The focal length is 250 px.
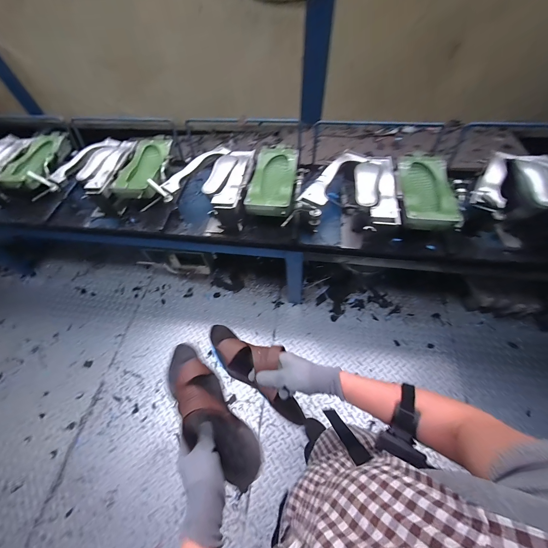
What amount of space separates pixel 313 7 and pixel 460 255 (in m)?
1.33

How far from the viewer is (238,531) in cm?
108.1

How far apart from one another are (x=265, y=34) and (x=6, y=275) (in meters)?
2.44

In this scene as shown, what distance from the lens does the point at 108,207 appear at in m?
1.17

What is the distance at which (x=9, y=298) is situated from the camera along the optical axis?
71.01 inches

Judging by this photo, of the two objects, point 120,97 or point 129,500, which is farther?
point 120,97

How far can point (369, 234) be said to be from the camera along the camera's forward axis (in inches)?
40.61

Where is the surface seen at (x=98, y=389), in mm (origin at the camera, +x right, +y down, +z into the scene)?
(-995, 654, 1422)

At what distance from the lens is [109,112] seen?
5.955 feet

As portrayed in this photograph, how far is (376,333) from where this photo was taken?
1.54 meters

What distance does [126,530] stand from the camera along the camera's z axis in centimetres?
110.6

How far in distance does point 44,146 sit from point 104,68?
2.499 ft

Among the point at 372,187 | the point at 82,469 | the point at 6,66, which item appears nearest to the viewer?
the point at 372,187

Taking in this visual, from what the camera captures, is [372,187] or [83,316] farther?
[83,316]

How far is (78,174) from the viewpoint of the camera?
112.8 centimetres

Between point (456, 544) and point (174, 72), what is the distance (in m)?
2.16

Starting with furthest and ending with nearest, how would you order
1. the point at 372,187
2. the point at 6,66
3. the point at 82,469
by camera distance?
the point at 6,66, the point at 82,469, the point at 372,187

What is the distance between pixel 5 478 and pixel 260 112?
242.1 centimetres

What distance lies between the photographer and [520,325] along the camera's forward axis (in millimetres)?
1541

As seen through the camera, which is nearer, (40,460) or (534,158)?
(534,158)

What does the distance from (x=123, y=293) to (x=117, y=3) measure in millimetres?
1665

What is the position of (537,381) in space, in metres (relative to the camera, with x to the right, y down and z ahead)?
(1.459, 0.595, 1.390)

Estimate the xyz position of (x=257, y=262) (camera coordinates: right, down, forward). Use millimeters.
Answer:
(-121, -85, 1804)
